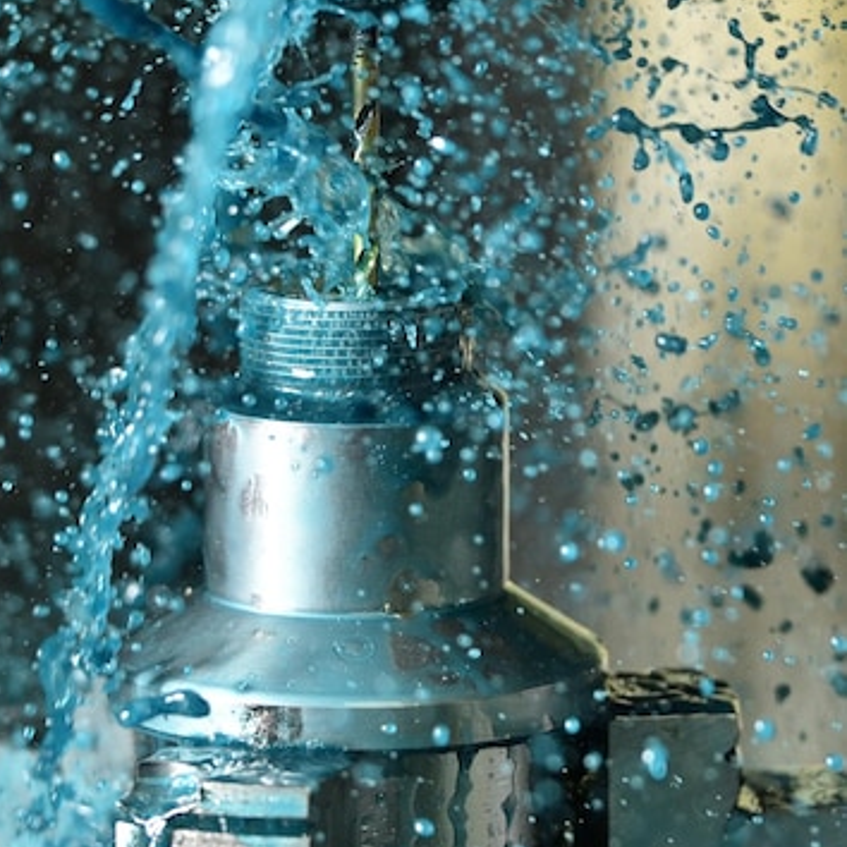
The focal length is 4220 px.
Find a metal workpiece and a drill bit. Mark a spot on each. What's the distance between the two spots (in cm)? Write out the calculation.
Metal workpiece: pixel (372, 649), depth ≈ 65.3 cm
Drill bit: pixel (367, 159), depth ≈ 67.5 cm
Difference in the image plane ≈ 7.7 cm
Depth difference = 67.5 - 65.3 = 2.2 cm
Straight-line distance = sqrt(difference in the image plane^2 + depth difference^2) = sqrt(7.7^2 + 2.2^2) = 8.0 cm
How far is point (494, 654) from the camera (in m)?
0.659
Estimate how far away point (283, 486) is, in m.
0.656
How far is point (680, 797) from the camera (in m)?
0.670
